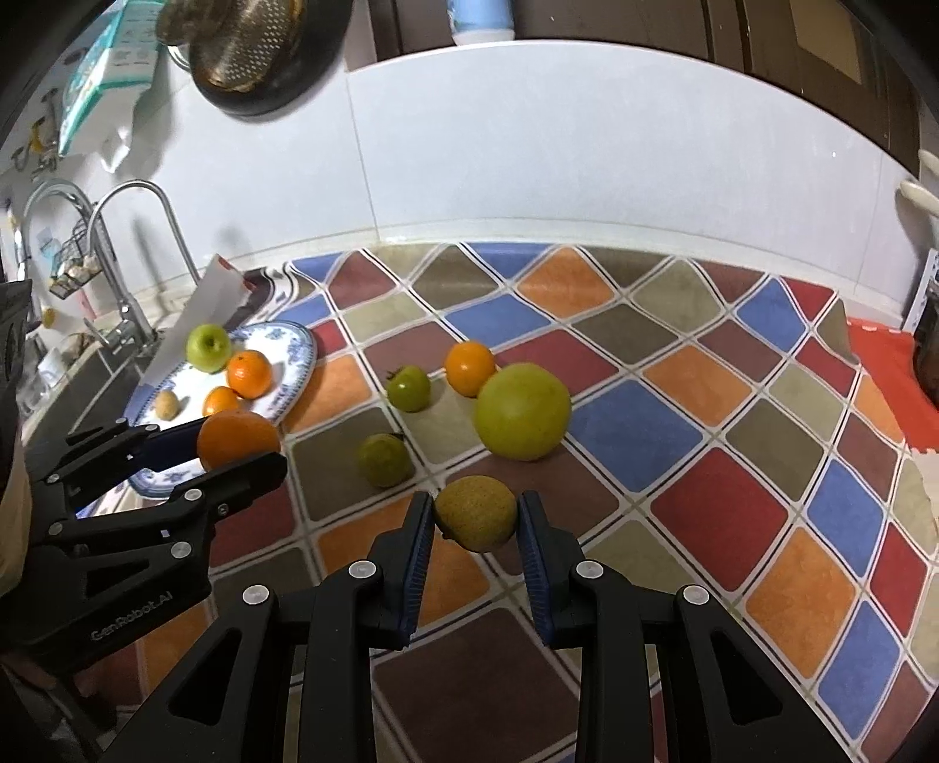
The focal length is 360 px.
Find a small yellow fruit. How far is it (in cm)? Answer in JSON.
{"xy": [477, 512], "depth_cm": 10.8}
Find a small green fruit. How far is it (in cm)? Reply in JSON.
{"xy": [409, 385], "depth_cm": 21.9}
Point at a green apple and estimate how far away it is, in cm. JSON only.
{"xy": [206, 345], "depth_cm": 27.4}
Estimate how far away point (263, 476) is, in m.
0.129
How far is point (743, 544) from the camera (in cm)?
13.9
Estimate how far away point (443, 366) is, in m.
0.261
